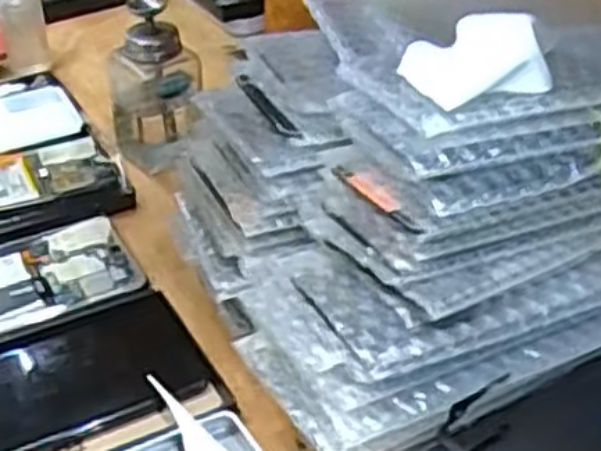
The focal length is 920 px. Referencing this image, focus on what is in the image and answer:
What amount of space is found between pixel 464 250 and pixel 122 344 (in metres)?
0.198

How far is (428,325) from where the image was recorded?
388mm

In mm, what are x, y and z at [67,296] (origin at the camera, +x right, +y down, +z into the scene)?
(-133, 41, 519)

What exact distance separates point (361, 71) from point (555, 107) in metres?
0.091

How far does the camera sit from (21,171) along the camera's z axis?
1.971 ft

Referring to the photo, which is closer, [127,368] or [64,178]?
[127,368]

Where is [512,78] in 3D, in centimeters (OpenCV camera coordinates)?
(8.6, -6.0, 38.5)

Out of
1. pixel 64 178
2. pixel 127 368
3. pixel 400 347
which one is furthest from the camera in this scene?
pixel 64 178

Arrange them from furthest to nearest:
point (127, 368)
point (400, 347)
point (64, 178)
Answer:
point (64, 178) > point (127, 368) > point (400, 347)

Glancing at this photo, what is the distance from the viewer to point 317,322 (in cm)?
40.1

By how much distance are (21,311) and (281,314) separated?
17.5 cm

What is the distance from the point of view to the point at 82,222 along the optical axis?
564 millimetres

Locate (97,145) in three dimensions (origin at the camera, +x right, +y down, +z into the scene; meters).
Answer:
(-0.144, -0.057, 0.643)

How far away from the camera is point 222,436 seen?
46.2cm

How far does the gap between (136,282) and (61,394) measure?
0.087m

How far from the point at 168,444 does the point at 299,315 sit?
0.101m

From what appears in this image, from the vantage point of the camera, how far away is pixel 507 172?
1.277 feet

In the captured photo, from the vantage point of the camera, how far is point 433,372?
15.34 inches

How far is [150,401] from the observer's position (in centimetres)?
47.0

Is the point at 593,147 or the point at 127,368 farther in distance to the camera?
the point at 127,368

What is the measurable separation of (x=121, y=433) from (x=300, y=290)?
0.405 ft

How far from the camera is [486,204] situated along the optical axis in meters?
0.386

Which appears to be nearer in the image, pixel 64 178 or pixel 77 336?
pixel 77 336
